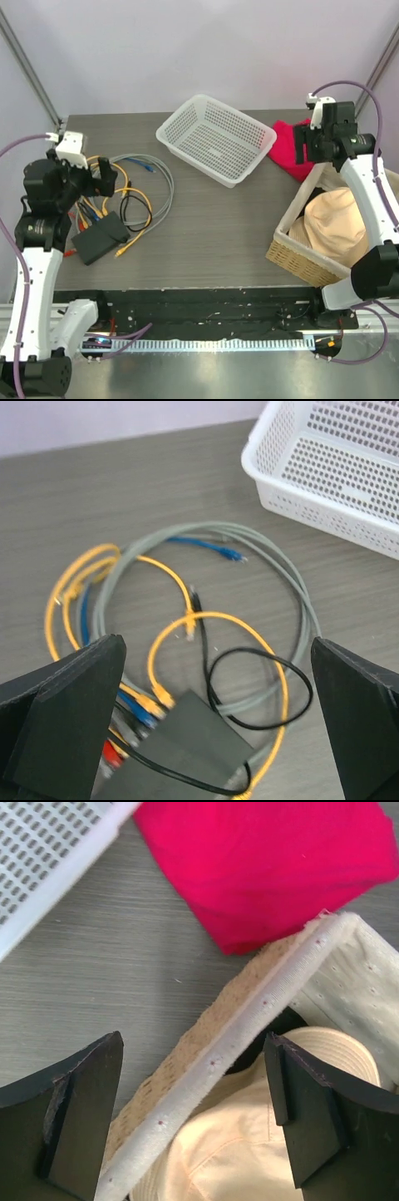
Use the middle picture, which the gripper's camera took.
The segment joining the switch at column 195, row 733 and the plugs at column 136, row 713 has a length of 77 mm.
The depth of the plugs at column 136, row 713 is 388 mm.
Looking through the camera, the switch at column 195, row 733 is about 359 mm away.
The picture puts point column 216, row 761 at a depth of 346 mm.
